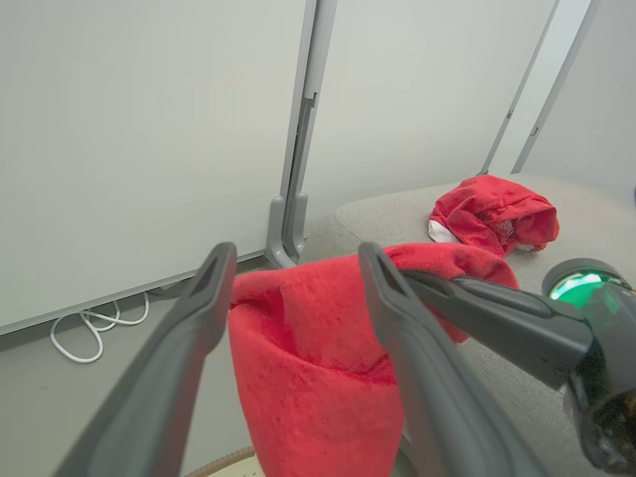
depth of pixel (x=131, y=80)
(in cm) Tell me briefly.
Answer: Looks like 50.2 centimeters.
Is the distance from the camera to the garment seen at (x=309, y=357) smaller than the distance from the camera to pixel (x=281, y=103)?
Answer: Yes
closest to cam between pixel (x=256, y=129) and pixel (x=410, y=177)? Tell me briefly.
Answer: Pixel (x=256, y=129) is closer.
